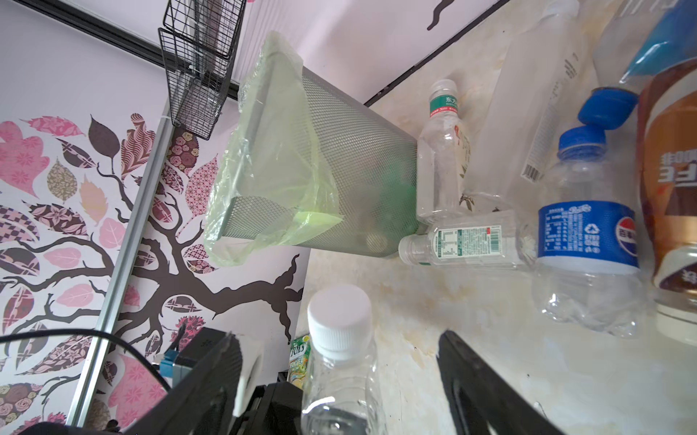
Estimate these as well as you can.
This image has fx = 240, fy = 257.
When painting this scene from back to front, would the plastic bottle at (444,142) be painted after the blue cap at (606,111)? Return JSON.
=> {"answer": "no"}
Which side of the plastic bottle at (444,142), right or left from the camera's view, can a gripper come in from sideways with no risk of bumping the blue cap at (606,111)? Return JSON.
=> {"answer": "left"}
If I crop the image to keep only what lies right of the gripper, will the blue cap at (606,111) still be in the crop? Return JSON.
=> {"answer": "yes"}
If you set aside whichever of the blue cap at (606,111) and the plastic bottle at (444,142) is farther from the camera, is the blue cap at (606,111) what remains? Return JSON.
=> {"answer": "yes"}
